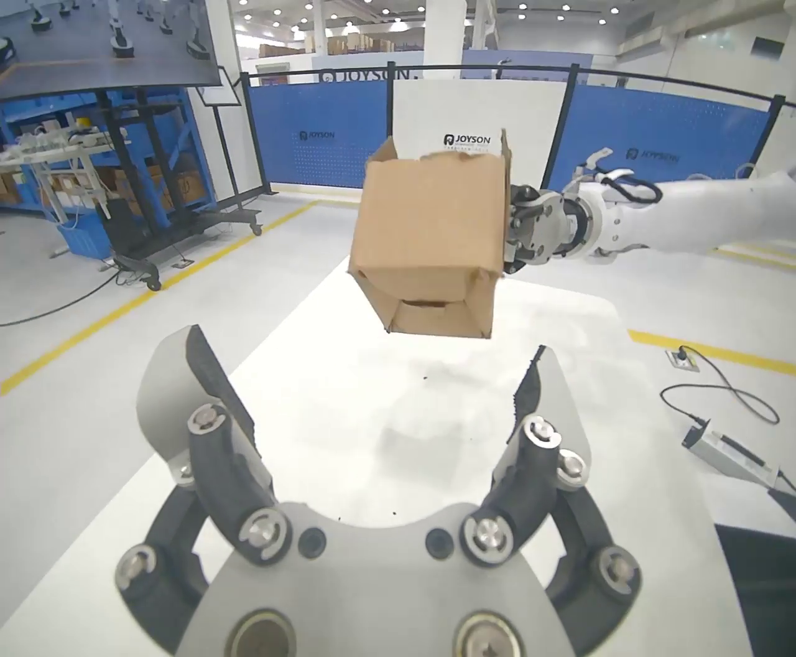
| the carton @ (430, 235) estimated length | 0.121 meters. |
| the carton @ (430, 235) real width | 0.077 meters. |
